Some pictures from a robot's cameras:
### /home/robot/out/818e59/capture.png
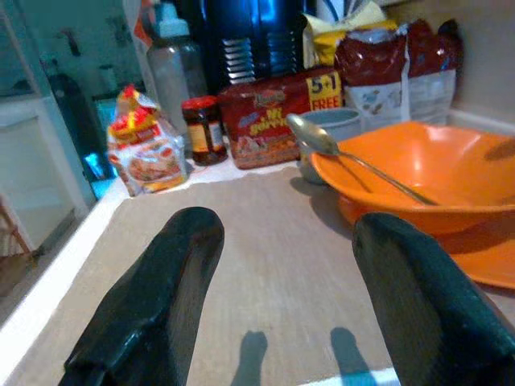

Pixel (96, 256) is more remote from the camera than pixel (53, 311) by 0.07 m.
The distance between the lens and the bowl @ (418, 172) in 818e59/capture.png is 0.36 m.
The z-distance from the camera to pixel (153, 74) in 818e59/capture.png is 0.57 m.
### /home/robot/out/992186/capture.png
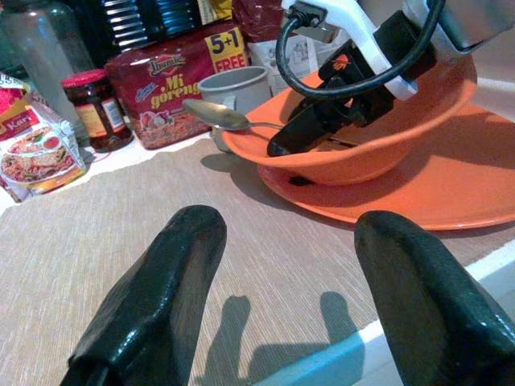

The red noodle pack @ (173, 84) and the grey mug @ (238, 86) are 0.13 m apart.
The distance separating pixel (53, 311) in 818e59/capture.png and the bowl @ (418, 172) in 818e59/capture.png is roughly 0.38 m.
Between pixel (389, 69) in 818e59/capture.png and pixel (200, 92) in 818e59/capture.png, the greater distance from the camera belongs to pixel (200, 92) in 818e59/capture.png.
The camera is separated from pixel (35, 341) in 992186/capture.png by 0.21 m.
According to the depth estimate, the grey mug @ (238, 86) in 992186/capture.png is 0.34 m from the camera.
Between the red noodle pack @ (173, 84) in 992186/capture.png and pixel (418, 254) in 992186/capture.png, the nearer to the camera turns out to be pixel (418, 254) in 992186/capture.png.
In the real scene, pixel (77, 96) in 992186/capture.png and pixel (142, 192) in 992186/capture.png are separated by 0.20 m, point to point.
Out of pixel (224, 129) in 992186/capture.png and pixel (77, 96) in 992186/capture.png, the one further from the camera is pixel (77, 96) in 992186/capture.png.
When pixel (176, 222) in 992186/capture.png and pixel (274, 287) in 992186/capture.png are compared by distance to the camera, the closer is pixel (176, 222) in 992186/capture.png.
